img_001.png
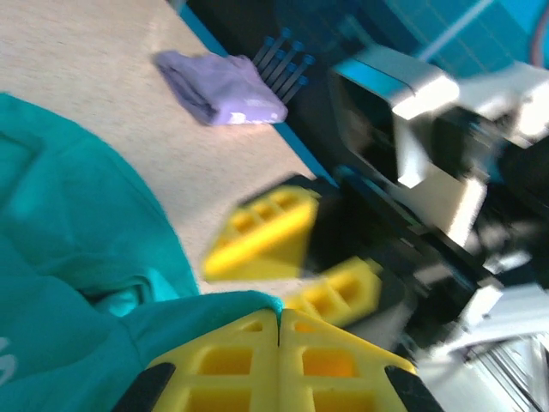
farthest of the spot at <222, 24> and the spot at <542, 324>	The spot at <222, 24>.
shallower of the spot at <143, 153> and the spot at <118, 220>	The spot at <118, 220>.
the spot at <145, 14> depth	650 mm.
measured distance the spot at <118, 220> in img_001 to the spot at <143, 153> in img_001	119 mm.
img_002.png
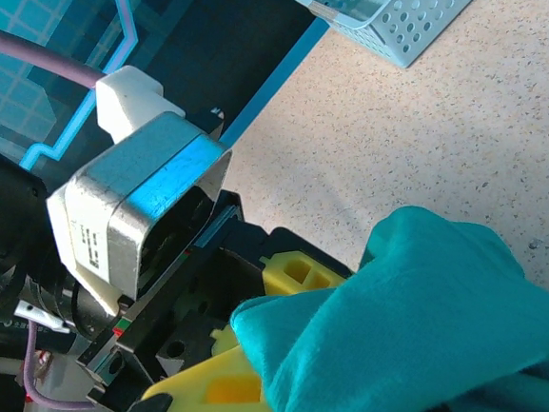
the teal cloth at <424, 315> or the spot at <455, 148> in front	The teal cloth at <424, 315>.
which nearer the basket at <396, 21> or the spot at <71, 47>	The basket at <396, 21>.
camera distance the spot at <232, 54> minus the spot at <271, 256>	489 mm.
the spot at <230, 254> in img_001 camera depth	157 mm.
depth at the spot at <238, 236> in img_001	160 mm.
